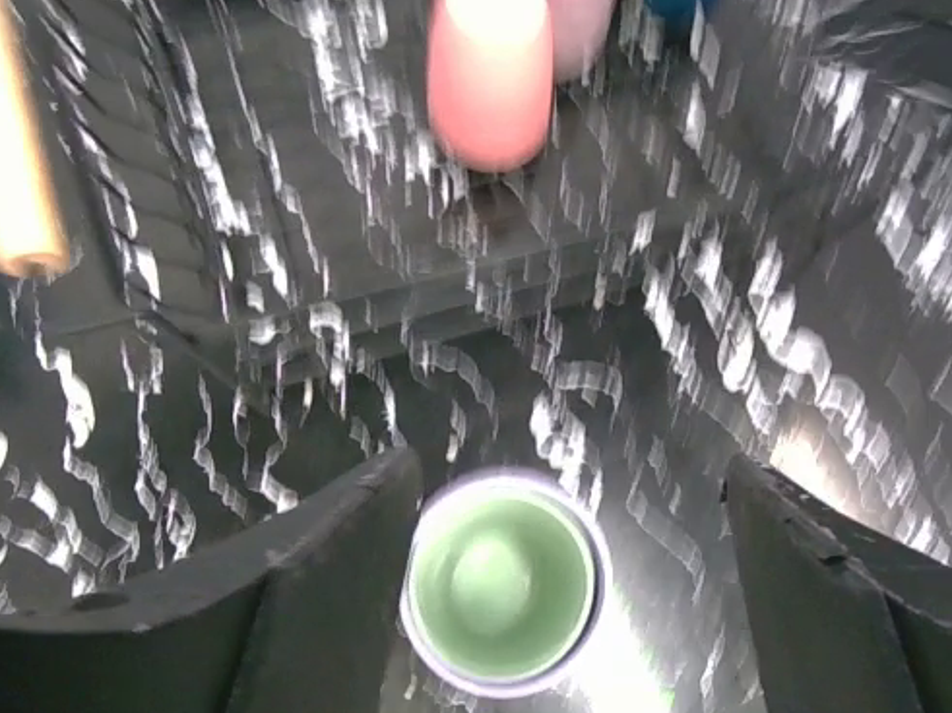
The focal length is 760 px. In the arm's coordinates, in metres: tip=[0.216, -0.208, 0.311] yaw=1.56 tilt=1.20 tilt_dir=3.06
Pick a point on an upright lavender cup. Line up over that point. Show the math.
Upright lavender cup: pixel (501, 584)
Spot straight below the gripper: (490, 568)
Gap right in the picture ≈ 0.006 m
Gap up in the picture ≈ -0.007 m
Picture right, in the arm's axes = (cos(yaw), sin(yaw)) = (cos(1.56), sin(1.56)) = (0.011, 1.000)
Picture up, in the arm's axes = (-sin(yaw), cos(yaw)) = (-1.000, 0.011)
Move = gap right × picture right + gap up × picture up = 0.006 × (0.011, 1.000) + (-0.007) × (-1.000, 0.011) = (0.007, 0.006) m
Goal = tip + move = (0.216, -0.208) + (0.007, 0.006) = (0.223, -0.202) m
Distance to move = √(0.007² + 0.006²) = 0.009 m
Lined up to begin with (within 0.02 m)? 0.009 < 0.02, so yes
